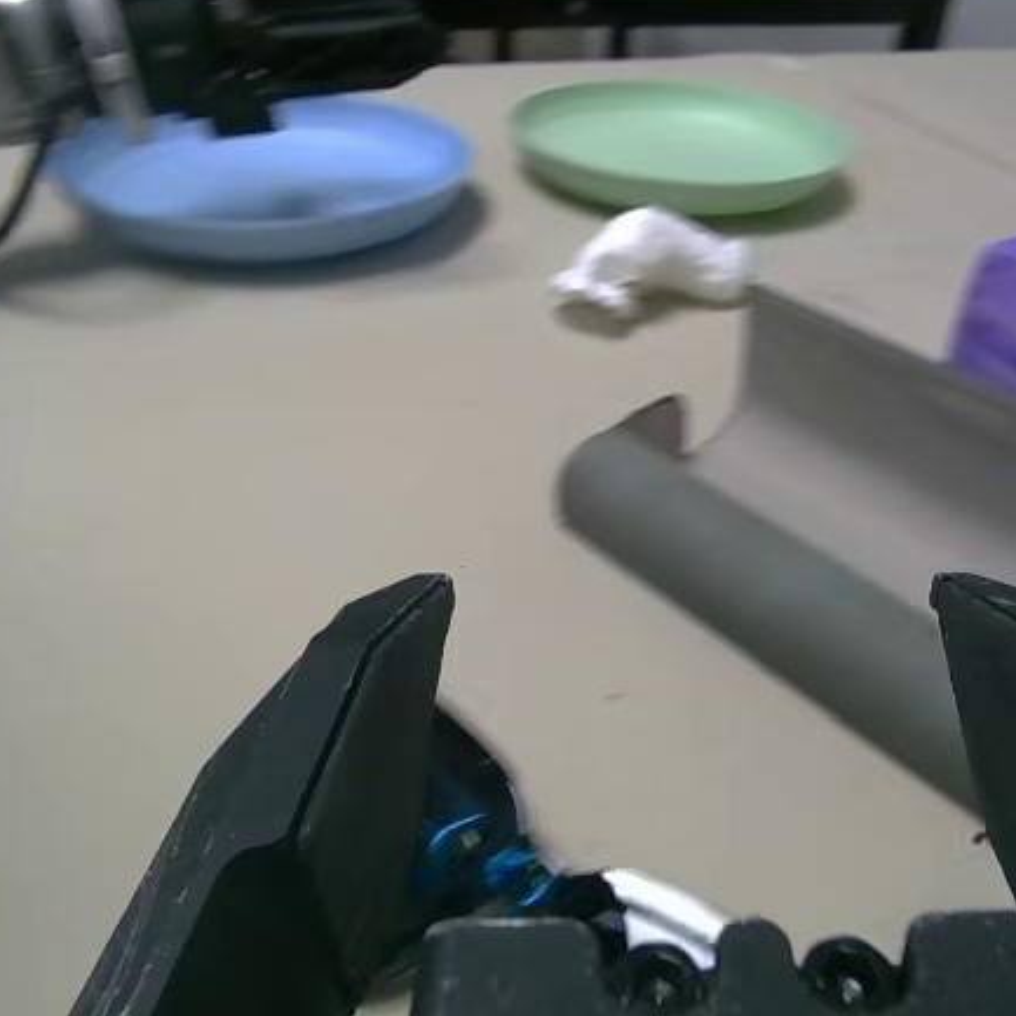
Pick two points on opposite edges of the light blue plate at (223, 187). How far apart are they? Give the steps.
True span ≈ 17.7 cm
Edges: (77, 202), (469, 162)
Span in the image = sqrt((469 - 77)^2 + (202 - 162)^2) = 394 px
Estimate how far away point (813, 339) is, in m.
0.279
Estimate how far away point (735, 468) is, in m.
0.297
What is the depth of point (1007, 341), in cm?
30.7
